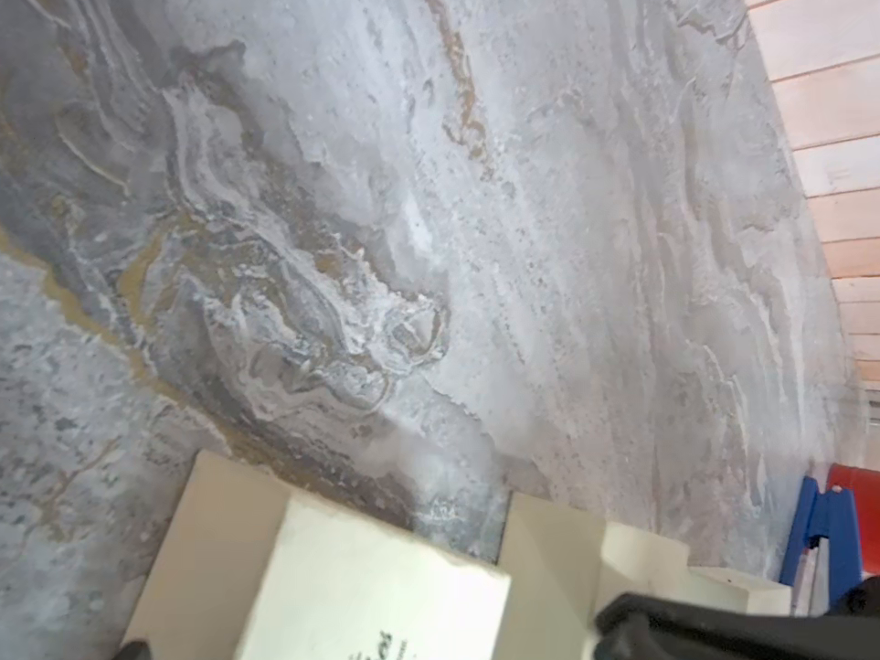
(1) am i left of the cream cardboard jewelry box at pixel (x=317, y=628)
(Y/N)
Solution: N
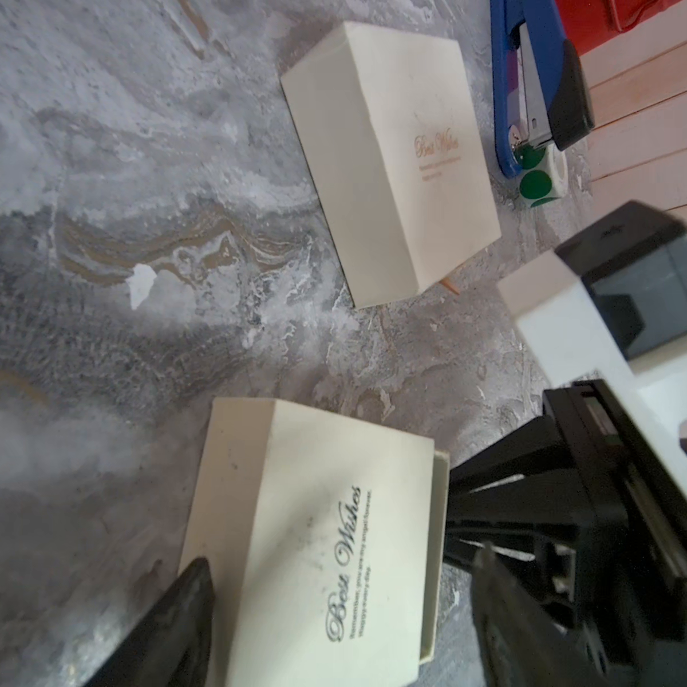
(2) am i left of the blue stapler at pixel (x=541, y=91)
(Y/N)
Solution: Y
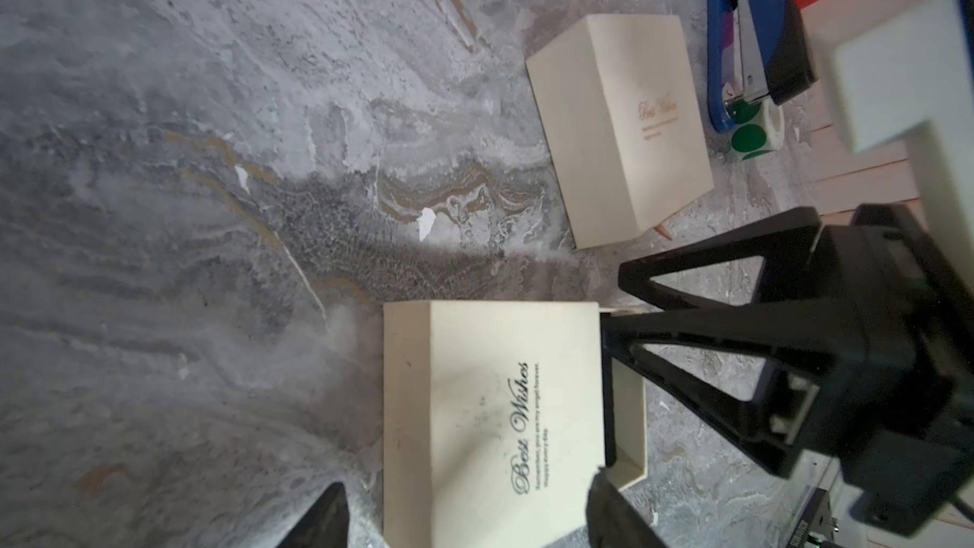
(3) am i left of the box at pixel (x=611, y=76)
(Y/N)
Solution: Y
